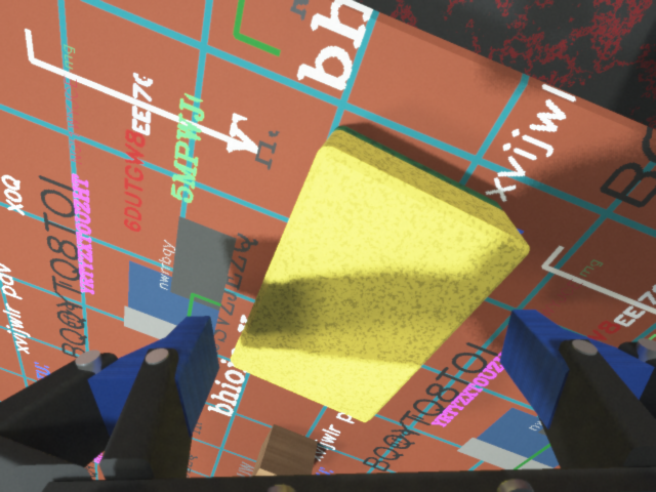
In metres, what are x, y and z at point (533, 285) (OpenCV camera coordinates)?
(0.072, 0.014, 0.115)

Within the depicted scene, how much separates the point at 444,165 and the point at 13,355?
0.826ft

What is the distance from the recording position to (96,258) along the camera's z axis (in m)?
0.142

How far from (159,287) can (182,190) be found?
2.02 inches

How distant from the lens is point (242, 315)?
0.476 feet

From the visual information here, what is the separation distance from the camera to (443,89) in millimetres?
90

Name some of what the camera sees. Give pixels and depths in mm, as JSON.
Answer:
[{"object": "block", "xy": [285, 453], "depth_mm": 173}, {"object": "sponge", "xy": [372, 276], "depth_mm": 89}]

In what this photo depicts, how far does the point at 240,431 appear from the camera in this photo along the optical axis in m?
0.193

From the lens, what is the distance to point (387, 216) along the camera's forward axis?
7.9cm

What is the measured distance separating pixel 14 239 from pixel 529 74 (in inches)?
31.19

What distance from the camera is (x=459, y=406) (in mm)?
152

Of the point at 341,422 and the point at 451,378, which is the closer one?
the point at 451,378

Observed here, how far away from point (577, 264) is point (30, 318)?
0.810ft

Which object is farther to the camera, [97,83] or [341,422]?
[341,422]

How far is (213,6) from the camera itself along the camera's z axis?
0.089m

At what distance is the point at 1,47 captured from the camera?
0.340ft

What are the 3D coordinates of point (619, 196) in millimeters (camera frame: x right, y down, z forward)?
(85, -14, 96)

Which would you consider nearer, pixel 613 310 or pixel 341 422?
pixel 613 310
